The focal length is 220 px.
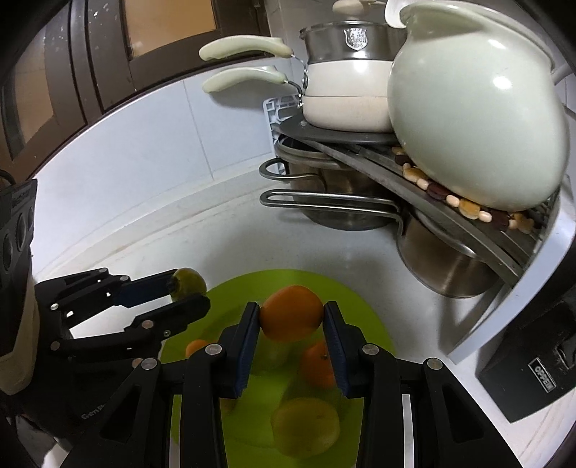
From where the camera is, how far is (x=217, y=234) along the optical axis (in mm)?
341

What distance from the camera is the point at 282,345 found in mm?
161

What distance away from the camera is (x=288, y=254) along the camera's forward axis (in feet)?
0.945

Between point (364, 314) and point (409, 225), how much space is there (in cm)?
10.6

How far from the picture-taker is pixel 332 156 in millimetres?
209

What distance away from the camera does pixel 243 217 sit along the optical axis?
363 mm

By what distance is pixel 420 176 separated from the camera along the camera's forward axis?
0.137 m

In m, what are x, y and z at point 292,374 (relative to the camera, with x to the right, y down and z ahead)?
(0.001, 0.112, 0.173)

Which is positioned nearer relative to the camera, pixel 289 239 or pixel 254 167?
pixel 289 239

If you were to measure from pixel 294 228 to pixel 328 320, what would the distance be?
0.232 meters

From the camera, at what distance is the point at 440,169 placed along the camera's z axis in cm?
11.2

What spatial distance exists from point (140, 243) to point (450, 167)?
471 mm

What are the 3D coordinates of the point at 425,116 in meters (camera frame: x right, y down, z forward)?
(0.079, -0.078, 0.096)

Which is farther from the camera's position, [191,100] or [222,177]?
[222,177]

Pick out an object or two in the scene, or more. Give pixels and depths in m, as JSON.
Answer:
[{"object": "smooth round orange fruit", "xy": [291, 312], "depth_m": 0.108}, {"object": "blurred yellowish fruit", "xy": [306, 426], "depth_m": 0.105}, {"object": "beaded wooden mat", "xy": [464, 205], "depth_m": 0.110}]

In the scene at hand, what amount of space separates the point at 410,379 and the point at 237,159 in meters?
0.410

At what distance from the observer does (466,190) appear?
10.5cm

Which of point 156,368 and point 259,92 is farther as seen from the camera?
point 259,92
